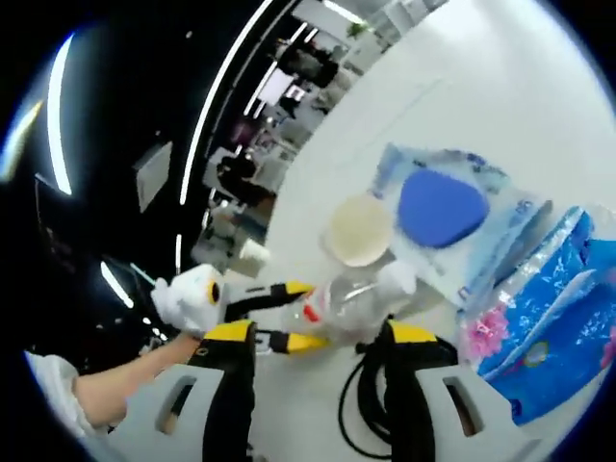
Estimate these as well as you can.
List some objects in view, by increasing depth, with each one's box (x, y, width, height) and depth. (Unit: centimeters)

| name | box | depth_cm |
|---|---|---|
| wet wipes pack | [371, 143, 181, 167] | 12.0 |
| blue plastic lid | [398, 168, 91, 80] | 16.7 |
| white paper cup | [323, 194, 72, 74] | 20.1 |

